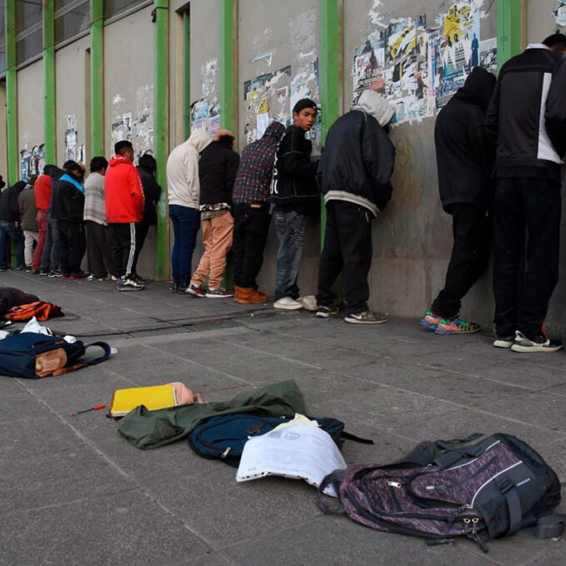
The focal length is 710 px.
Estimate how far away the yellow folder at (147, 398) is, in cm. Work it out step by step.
Edges: (110, 405), (175, 392)
Actual size ≈ 33.5 cm
Size in pixels = √((175 - 110)² + (405 - 392)²) = 66 px
Distance = focal length · actual size / size in pixels = 710 · 33.5 / 66 = 360.4 cm
